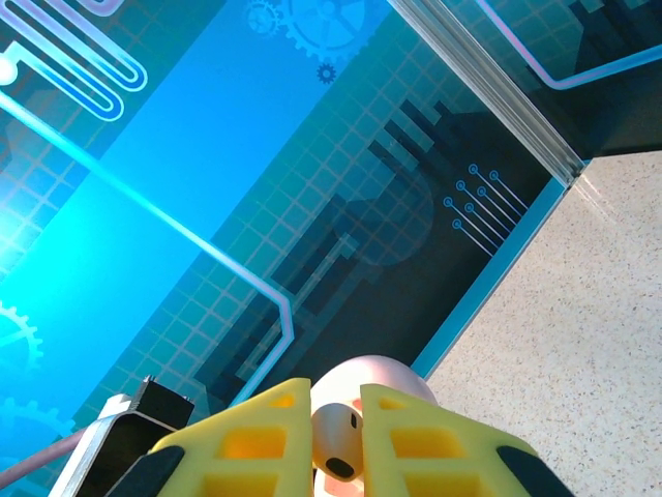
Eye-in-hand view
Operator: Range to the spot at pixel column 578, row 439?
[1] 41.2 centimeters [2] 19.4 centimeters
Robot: 1
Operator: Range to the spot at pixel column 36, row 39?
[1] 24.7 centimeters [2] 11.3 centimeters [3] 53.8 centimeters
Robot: 3
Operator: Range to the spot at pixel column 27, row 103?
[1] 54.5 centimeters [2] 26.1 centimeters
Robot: 1
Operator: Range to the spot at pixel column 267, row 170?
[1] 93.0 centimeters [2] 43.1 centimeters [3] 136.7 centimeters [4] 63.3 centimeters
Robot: 4
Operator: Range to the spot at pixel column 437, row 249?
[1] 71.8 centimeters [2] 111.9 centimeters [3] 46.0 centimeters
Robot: 1
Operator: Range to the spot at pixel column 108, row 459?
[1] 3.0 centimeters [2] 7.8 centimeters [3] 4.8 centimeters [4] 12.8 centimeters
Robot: 4
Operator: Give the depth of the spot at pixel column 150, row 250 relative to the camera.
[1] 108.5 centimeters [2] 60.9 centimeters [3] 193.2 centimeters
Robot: 2
